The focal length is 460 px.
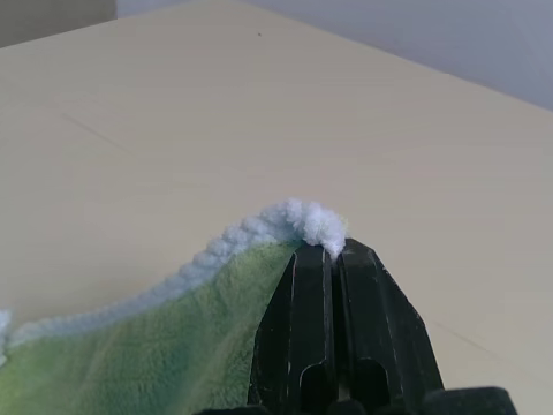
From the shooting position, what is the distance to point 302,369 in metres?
0.078

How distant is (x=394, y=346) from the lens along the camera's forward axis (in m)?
0.080

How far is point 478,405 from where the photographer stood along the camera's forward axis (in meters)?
0.067

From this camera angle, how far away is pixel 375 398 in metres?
0.078

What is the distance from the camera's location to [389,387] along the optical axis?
0.233ft

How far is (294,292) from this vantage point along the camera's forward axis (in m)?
0.098
